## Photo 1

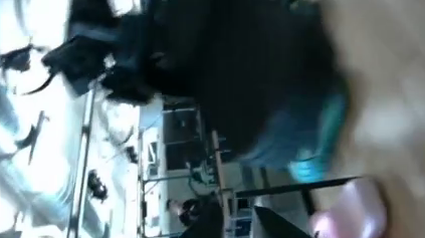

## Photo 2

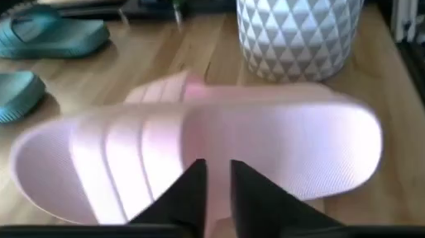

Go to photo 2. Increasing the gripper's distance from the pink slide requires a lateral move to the right.
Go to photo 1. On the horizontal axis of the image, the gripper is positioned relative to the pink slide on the left.
